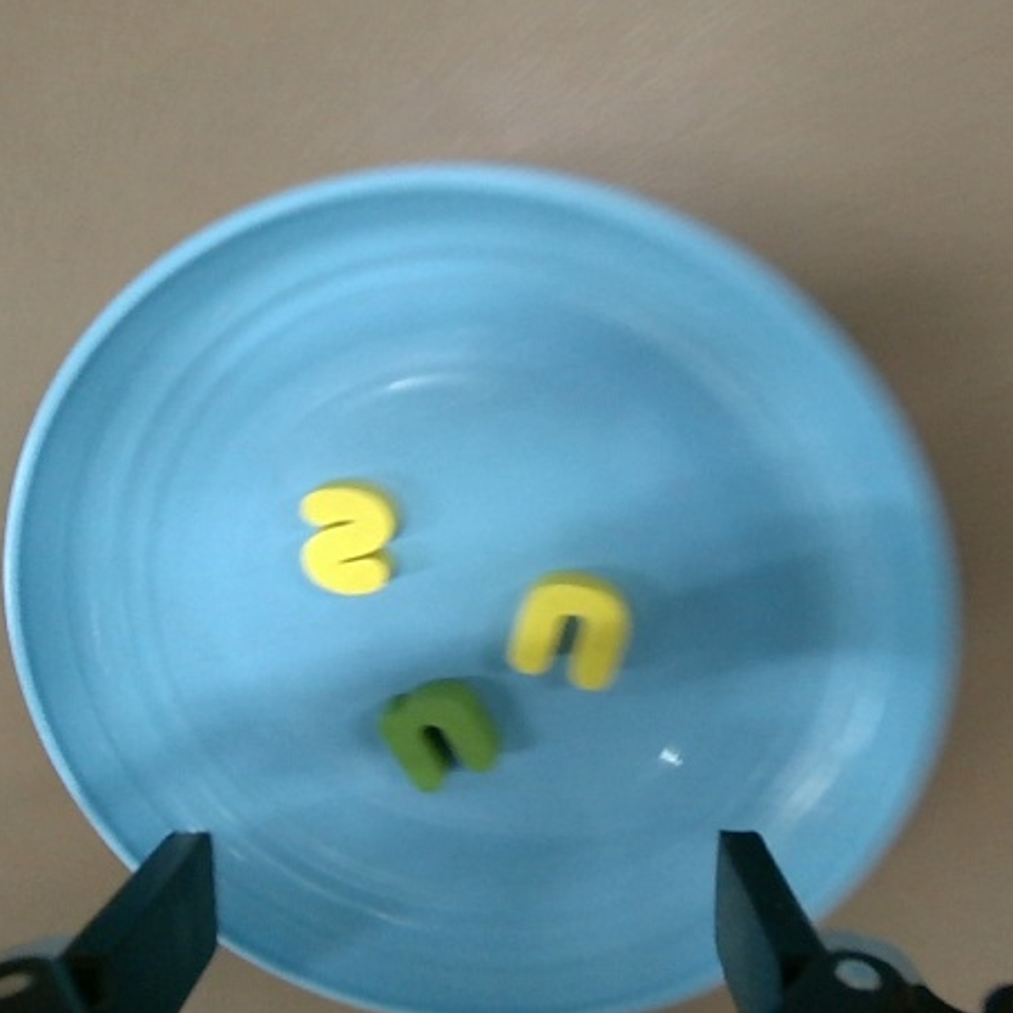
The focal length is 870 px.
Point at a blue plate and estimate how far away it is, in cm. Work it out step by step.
Pixel: (739, 382)
Opposite edges: (5, 597), (956, 597)
Apparent size = 956 - 5 = 951 px
Actual size ~ 19.4 cm
Depth = focal length * actual size / apparent size = 870 * 19.4 / 951 = 17.7 cm
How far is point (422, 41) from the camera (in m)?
0.165
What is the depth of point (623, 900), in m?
0.211
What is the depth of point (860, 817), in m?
0.186
